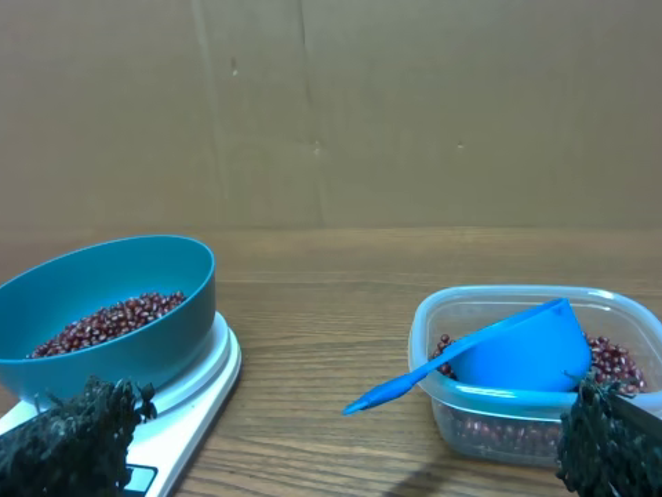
Looking through the camera, pixel (x=421, y=95) is about 22 inches away.
The distance from the camera to pixel (x=266, y=195) exceeds that to pixel (x=410, y=73) by 5 inches.
In camera coordinates, pixel (x=286, y=445) has a depth of 12 inches.
Pixel (x=298, y=388) has a depth from the camera of 14 inches.
The estimated depth of pixel (x=446, y=31) from the camera is 20 inches.
Along the camera's viewing axis, pixel (x=228, y=261) is 23 inches out.
The distance separating pixel (x=421, y=95) and pixel (x=228, y=261) is roughly 13 inches.
